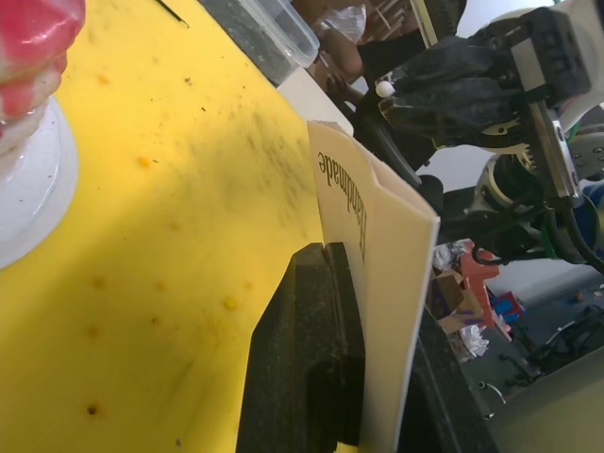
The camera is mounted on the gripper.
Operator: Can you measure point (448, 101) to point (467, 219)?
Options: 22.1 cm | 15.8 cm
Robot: 22.1 cm
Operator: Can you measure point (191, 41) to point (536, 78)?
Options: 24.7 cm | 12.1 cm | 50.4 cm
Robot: 24.7 cm
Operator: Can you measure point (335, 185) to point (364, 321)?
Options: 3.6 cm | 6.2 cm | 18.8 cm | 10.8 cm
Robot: 3.6 cm
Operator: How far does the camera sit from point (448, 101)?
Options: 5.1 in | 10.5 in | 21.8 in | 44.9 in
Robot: 5.1 in
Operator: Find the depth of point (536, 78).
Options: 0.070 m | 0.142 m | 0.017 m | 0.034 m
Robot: 0.142 m
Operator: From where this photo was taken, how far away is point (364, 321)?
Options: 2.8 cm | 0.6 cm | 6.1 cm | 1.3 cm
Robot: 6.1 cm
